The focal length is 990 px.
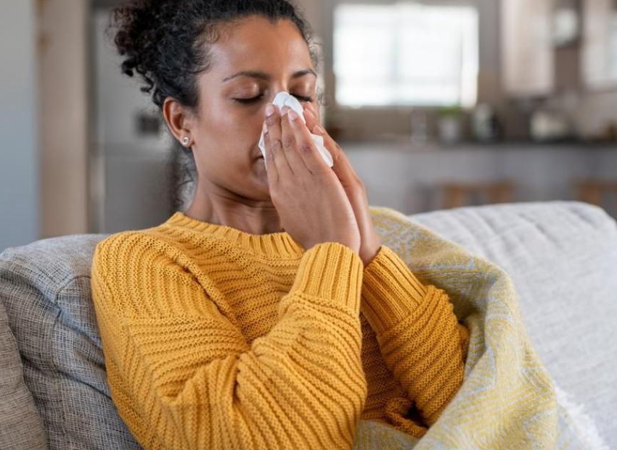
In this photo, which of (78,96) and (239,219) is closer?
(239,219)

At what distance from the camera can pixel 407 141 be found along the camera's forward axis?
793 cm

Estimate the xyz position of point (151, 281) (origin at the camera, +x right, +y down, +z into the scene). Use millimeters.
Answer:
(-177, 64, 1121)

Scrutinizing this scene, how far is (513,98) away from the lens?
941cm

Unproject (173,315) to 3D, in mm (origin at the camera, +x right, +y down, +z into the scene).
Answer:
(-147, 99, 1083)

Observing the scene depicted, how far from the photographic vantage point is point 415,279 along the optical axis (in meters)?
1.24

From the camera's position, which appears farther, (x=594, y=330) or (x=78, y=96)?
(x=78, y=96)

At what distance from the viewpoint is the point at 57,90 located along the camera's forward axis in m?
8.25

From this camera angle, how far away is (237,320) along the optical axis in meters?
1.21

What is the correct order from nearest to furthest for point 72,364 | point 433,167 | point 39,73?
point 72,364
point 433,167
point 39,73

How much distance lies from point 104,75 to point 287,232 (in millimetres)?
7202

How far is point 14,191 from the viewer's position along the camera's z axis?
17.7 ft

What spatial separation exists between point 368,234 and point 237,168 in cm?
21

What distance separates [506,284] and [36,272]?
0.59m

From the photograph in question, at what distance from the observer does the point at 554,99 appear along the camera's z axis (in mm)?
8945

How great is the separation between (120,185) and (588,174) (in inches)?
150

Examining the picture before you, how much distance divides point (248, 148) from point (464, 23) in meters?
8.52

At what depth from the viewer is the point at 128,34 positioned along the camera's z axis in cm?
145

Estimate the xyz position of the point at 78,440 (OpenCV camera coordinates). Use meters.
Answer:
(-0.27, 0.25, 1.18)

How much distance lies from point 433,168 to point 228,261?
5.53 m

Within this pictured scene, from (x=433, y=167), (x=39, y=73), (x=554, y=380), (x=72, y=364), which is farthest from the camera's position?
(x=39, y=73)

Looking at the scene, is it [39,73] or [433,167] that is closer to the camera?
[433,167]

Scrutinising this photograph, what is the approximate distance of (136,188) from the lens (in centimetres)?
834
